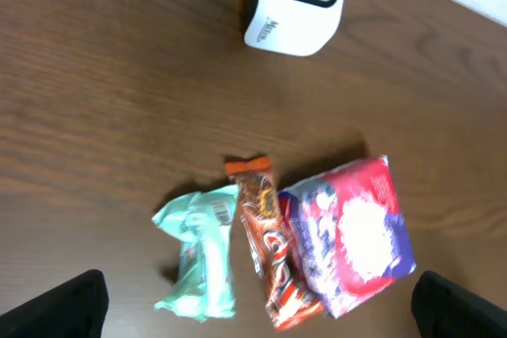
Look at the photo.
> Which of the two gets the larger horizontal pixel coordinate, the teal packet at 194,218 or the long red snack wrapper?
The long red snack wrapper
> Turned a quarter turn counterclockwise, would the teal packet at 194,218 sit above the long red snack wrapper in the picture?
No
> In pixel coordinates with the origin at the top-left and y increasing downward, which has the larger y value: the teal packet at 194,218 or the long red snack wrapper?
The long red snack wrapper
